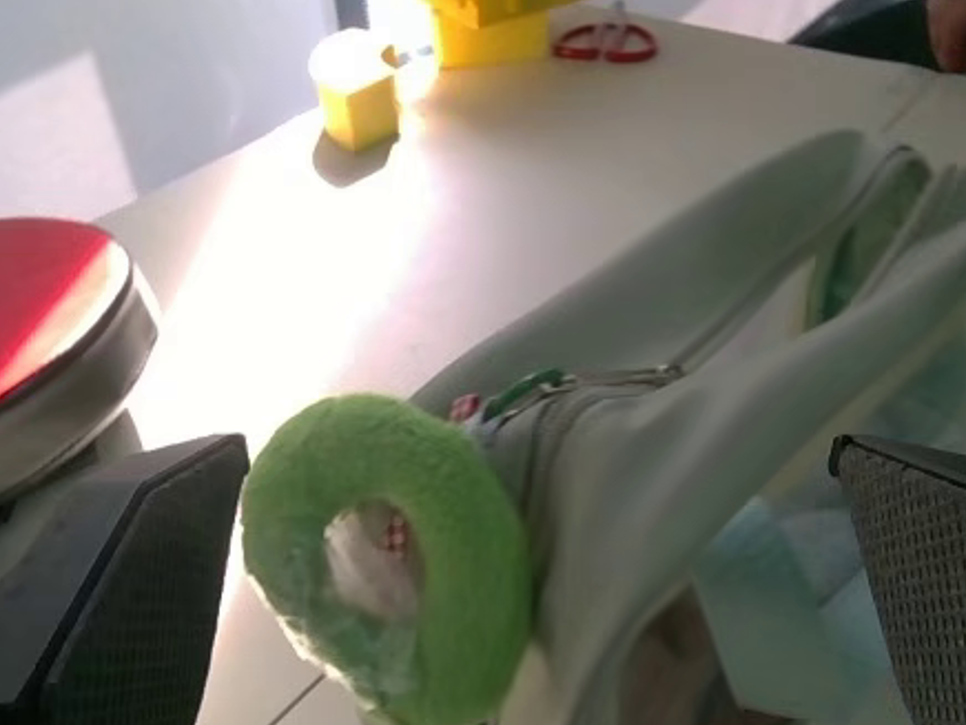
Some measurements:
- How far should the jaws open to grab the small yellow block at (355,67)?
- ~5.4 centimetres
